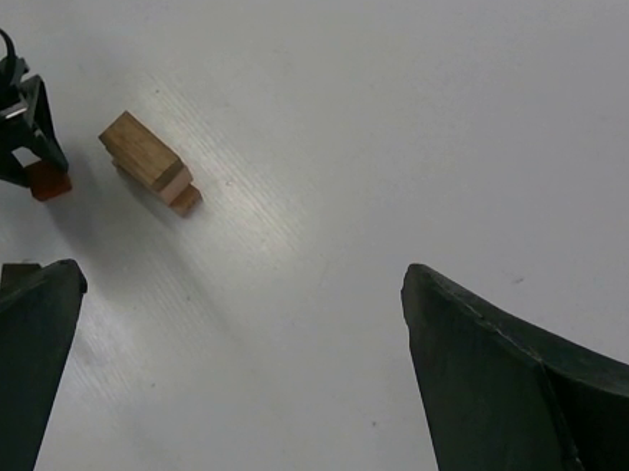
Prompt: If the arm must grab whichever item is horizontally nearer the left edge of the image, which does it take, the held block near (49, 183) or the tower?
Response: The held block.

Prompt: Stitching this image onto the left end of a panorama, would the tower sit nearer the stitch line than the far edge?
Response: No.

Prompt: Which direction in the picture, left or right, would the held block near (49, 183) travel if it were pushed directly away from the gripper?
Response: Left.

